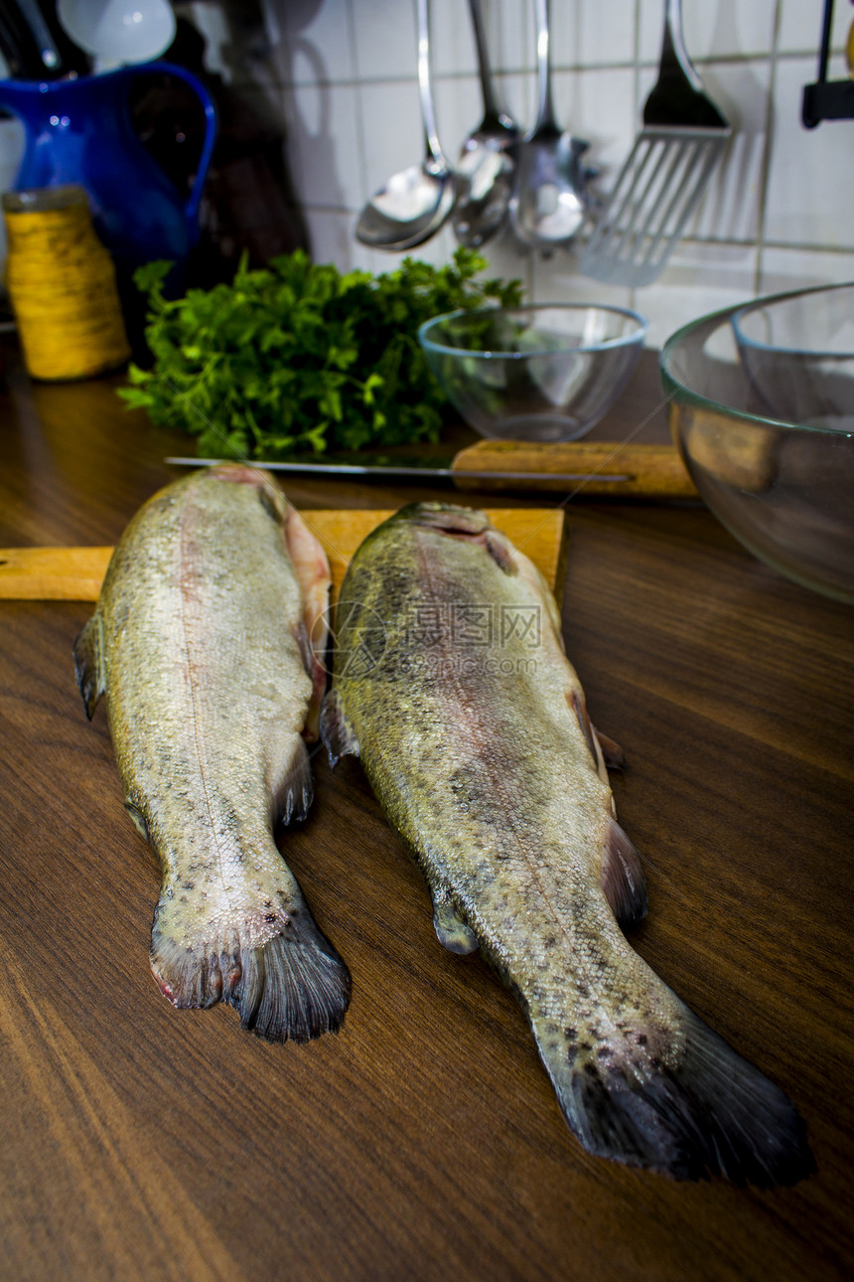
the green parsley bunch at (304, 355) camera range - 29.3 in.
the raw trout at (535, 843) camera range - 15.6 in.
the glass mixing bowl at (534, 367) z-depth - 26.7 in.
camera depth of the kitchen knife at (522, 468) - 25.7 in.
